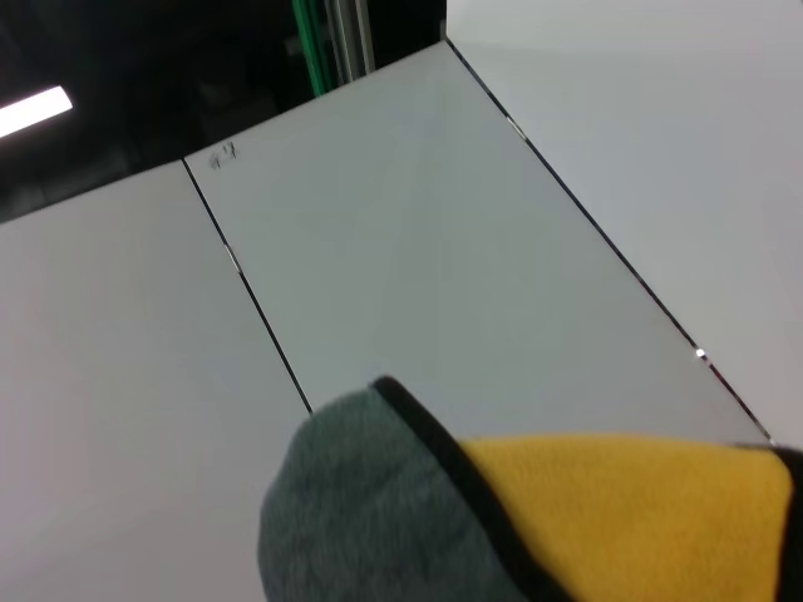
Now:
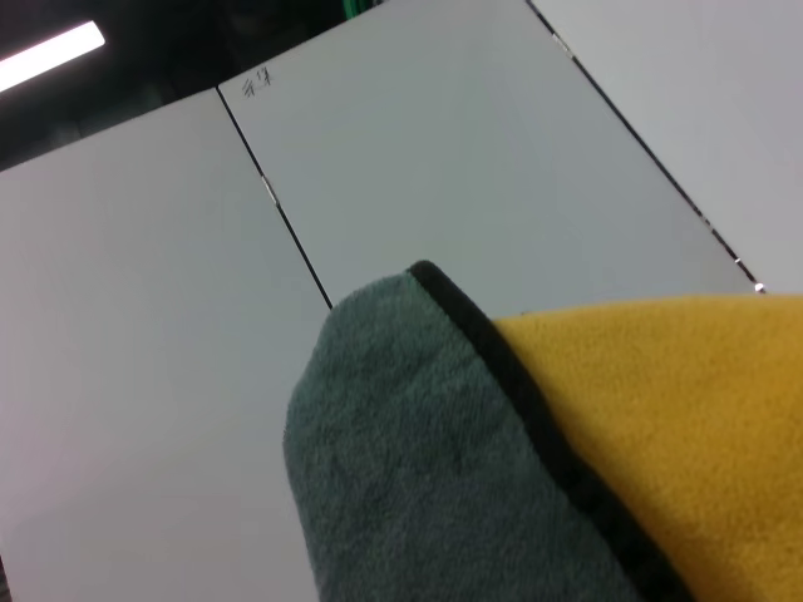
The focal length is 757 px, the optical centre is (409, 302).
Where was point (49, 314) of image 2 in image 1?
[6, 382]
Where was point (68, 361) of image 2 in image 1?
[23, 431]
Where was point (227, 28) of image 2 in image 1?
[196, 95]
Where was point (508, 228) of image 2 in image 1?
[466, 301]
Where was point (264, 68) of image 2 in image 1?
[230, 142]
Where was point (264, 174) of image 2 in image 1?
[227, 243]
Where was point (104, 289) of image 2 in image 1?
[63, 357]
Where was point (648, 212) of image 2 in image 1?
[597, 288]
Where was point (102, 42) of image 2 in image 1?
[69, 106]
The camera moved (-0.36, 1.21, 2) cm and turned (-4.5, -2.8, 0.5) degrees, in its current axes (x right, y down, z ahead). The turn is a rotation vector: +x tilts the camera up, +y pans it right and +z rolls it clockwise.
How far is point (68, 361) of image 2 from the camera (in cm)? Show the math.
Same point in image 1: (23, 431)
Lens distortion: small
With the camera's turn undone = (23, 431) rotated by (4.5, 2.8, -0.5) degrees = (73, 371)
Disparity in y = 371 - 361 = 10 px
Pixels from centre = 371 - 302 = 69 px
Depth = (focal length * move down - pixels from centre * move ahead) / disparity = (757 * 1.21 - 69 * 2) / 10 = (915.97 - 138) / 10 = 777.97 / 10 = 77.8 cm
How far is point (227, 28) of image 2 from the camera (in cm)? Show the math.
Same point in image 1: (196, 95)
Lens distortion: small
With the camera's turn undone = (196, 95) rotated by (4.5, 2.8, -0.5) degrees = (229, 34)
Disparity in y = 34 - 28 = 6 px, too small to triangulate
Estimated depth: about 223.5 cm
